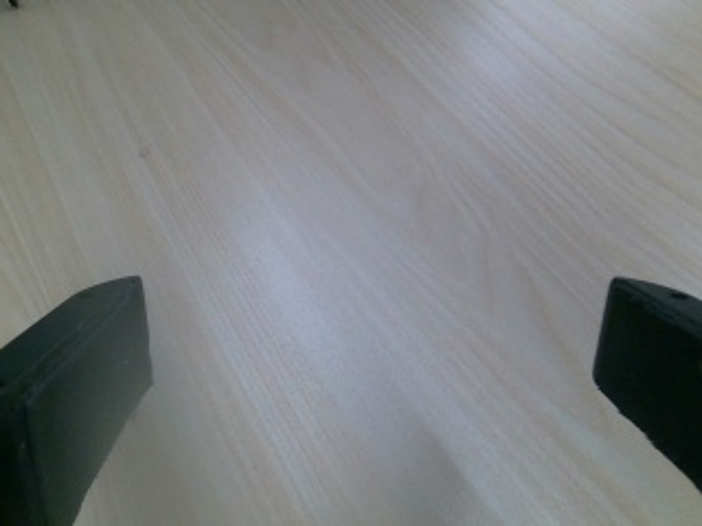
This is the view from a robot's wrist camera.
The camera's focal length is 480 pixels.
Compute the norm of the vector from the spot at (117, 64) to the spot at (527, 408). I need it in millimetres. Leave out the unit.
259
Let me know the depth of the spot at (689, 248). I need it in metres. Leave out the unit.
0.205
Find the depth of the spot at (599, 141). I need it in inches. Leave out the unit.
9.2
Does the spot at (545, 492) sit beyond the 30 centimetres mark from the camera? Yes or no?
No
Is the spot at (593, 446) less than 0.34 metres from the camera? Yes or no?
Yes
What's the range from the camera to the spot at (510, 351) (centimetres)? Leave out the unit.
18.0
